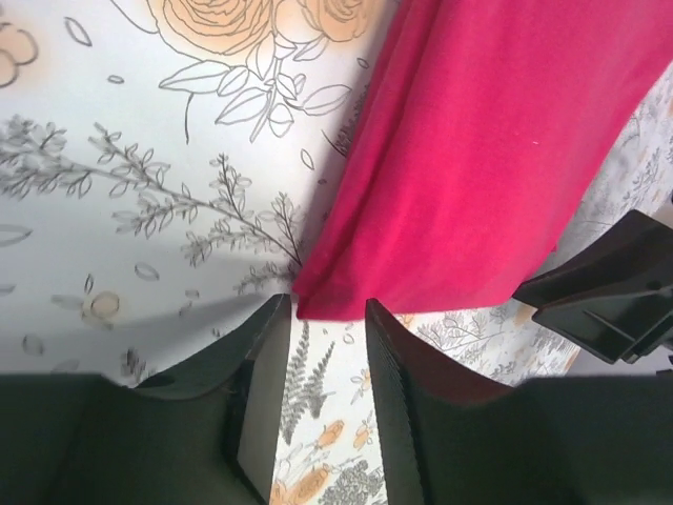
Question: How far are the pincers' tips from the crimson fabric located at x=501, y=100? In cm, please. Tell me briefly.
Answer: Around 10.2 centimetres, I'd say.

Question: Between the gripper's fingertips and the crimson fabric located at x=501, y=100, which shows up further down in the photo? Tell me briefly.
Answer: The gripper's fingertips are further down in the photo.

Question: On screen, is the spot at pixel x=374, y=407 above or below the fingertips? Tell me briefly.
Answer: In the 2D image, the spot at pixel x=374, y=407 is below the fingertips.

